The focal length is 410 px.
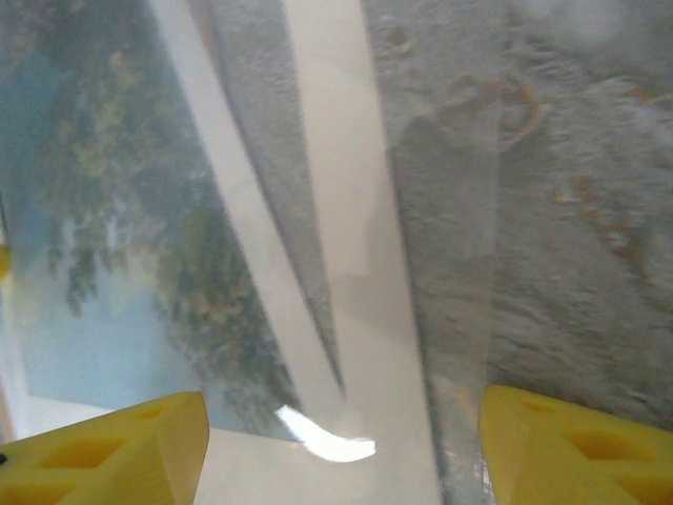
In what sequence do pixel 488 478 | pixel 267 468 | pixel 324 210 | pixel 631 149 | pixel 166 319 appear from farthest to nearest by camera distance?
pixel 166 319 > pixel 267 468 > pixel 324 210 > pixel 488 478 > pixel 631 149

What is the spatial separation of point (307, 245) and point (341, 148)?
30 millimetres

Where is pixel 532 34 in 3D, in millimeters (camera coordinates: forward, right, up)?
(84, 40, 45)

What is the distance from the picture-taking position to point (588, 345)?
8.3 cm

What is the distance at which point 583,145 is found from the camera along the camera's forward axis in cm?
8.1

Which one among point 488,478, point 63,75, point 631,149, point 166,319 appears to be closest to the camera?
point 631,149

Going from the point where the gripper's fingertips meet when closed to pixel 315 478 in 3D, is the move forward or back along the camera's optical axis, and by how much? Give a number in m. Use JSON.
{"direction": "forward", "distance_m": 0.035}

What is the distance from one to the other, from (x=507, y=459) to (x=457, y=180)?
0.195 ft

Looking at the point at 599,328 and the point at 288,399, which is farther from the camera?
the point at 288,399

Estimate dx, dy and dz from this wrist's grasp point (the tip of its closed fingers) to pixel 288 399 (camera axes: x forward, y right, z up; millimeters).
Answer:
(39, -17, -12)

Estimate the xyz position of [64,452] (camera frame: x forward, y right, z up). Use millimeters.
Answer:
(69, -47, -34)

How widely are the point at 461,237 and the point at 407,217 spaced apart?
14 mm

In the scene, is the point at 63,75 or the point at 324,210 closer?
the point at 324,210

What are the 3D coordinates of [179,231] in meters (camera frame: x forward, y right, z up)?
(0.157, -0.061, 0.008)

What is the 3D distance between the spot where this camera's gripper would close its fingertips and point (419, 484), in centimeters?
3.6

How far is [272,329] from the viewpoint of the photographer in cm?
13.4

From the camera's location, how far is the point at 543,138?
0.278 feet

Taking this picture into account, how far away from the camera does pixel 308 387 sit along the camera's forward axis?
0.418 feet

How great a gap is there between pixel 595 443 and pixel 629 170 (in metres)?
0.050

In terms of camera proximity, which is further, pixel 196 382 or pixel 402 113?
pixel 196 382

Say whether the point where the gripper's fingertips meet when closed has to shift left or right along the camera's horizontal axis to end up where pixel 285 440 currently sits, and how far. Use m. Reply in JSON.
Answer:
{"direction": "left", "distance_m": 0.018}

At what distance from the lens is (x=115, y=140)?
0.179 meters

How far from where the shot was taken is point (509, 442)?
0.078 meters

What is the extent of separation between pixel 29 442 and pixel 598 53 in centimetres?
12.4

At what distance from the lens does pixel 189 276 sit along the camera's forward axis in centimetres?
15.6

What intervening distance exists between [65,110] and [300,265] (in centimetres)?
16.3

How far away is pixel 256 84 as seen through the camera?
0.421ft
